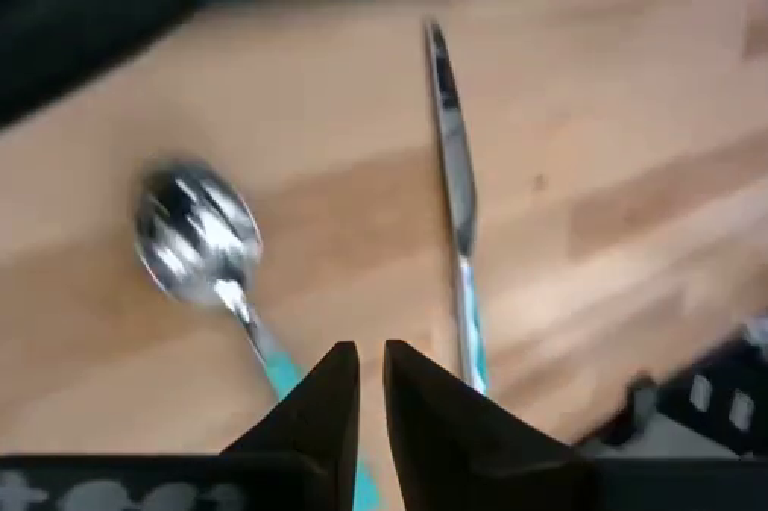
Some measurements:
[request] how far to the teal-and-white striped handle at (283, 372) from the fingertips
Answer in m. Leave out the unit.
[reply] 0.104
